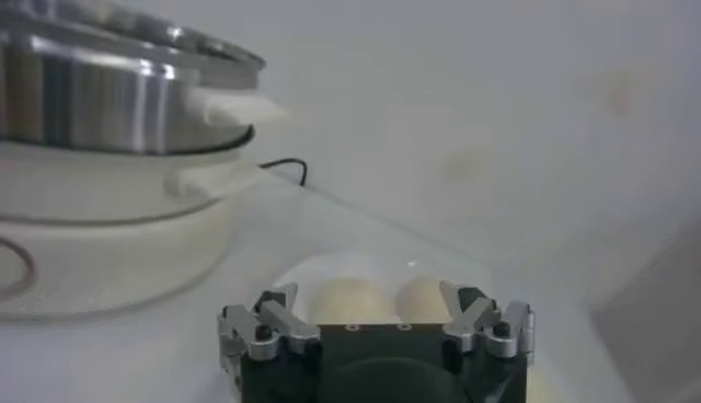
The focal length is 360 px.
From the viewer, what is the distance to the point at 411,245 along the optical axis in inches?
23.08

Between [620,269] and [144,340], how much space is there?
625 mm

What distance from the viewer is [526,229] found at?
0.57 meters

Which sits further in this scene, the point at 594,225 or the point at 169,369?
the point at 594,225

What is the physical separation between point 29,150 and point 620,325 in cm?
74.1

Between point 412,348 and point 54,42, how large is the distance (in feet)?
0.81

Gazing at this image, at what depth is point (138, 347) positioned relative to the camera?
0.922 ft

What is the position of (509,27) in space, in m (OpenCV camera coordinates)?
(0.214, -0.245, 0.497)

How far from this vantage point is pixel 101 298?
0.921 feet

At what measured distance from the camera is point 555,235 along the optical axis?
558 mm

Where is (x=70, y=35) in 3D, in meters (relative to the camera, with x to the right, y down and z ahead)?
(-0.160, -0.096, 0.203)

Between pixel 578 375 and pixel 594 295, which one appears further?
pixel 594 295

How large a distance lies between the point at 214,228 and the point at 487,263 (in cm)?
44.5

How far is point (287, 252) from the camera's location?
1.518ft

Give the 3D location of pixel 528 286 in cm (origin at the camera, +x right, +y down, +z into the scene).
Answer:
(28.4, 13.1, 59.0)

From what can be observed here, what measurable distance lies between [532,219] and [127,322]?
539mm

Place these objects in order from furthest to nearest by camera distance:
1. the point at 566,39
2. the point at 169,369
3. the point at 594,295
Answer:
1. the point at 594,295
2. the point at 566,39
3. the point at 169,369

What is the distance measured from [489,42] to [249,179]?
0.40m

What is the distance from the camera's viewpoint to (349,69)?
58.4 centimetres

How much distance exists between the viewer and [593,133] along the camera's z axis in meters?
0.50

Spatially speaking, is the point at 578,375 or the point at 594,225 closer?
the point at 578,375

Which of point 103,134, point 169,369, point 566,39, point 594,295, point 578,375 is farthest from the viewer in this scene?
point 594,295

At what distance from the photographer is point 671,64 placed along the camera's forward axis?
17.90 inches
